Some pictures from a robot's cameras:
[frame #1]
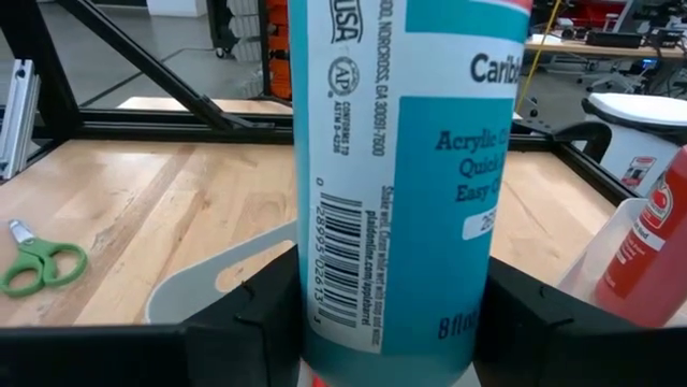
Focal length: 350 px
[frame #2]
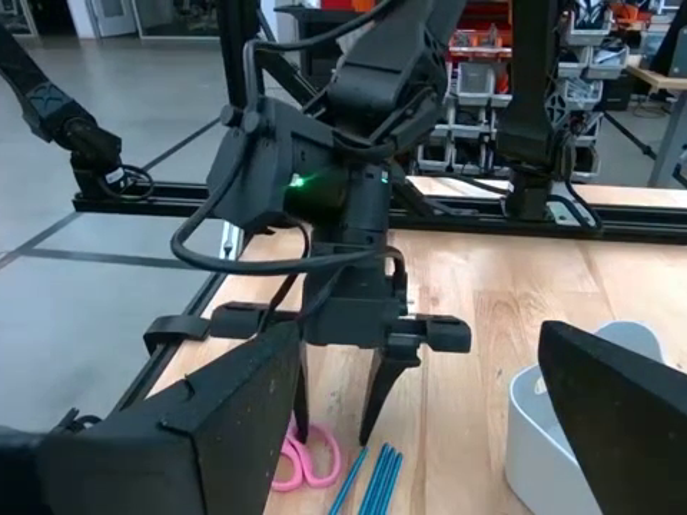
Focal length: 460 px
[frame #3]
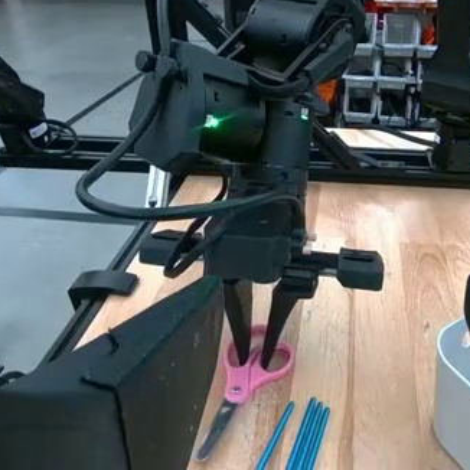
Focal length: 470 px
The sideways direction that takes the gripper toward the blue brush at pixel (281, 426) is left.
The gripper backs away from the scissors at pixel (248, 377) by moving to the right.
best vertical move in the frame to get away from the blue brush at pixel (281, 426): up
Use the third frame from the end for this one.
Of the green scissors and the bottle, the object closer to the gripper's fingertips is the bottle.
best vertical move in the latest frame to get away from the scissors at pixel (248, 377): up
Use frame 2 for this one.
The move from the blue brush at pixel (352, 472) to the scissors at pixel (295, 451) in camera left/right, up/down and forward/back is 0.04 m left, 0.01 m up and 0.01 m forward.
